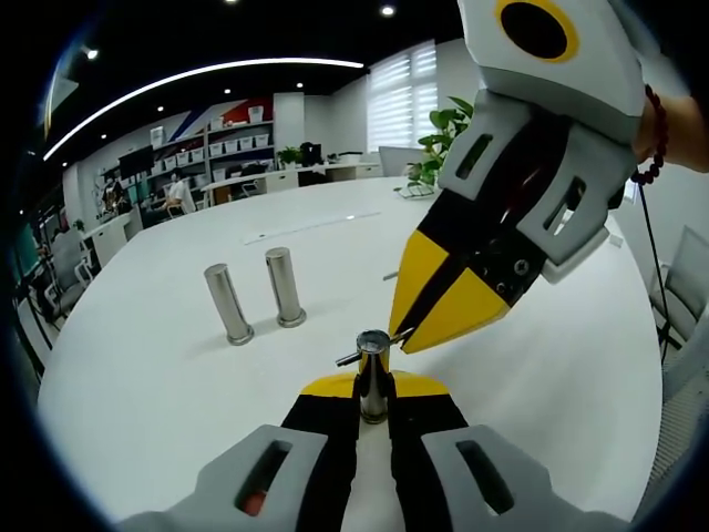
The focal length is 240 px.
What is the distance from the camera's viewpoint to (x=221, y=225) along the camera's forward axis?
0.493 m

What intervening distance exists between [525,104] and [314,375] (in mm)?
193

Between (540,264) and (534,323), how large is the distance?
159 mm

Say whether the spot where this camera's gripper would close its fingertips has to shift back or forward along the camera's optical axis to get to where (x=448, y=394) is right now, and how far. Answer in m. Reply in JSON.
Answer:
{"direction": "back", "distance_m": 0.037}

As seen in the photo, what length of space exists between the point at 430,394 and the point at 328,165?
3.386 meters

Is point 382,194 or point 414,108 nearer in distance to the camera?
point 382,194

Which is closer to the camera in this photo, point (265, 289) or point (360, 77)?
point (265, 289)

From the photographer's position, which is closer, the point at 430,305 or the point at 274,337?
the point at 430,305

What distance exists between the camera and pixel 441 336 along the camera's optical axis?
3.29 inches

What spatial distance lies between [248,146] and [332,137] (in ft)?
6.718

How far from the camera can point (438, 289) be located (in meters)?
0.092

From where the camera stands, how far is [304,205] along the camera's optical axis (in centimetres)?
60.5

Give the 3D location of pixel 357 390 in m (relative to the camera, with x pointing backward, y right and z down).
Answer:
(-0.086, -0.005, 0.049)

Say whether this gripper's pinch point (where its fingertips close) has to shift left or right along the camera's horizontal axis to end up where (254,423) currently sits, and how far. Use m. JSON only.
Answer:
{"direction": "left", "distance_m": 0.072}

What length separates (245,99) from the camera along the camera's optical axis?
3578mm

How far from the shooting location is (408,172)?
154.3 cm

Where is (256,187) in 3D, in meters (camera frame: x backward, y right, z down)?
(-3.602, -1.966, -1.438)

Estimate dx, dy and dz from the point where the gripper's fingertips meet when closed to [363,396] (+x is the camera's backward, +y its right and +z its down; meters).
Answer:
(0.011, -0.006, 0.004)

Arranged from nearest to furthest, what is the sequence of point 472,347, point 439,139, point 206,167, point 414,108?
point 472,347, point 439,139, point 414,108, point 206,167

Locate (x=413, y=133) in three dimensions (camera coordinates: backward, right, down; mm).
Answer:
(-3016, 668, -2020)

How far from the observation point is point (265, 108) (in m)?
3.892

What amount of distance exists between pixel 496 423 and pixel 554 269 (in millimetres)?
101

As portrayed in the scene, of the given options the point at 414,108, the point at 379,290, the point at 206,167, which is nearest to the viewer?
the point at 379,290

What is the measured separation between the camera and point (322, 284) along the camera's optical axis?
0.248 meters

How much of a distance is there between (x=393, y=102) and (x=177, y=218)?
375.4 centimetres

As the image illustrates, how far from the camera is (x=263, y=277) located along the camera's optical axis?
261 mm

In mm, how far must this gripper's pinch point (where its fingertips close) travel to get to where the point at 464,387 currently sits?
63
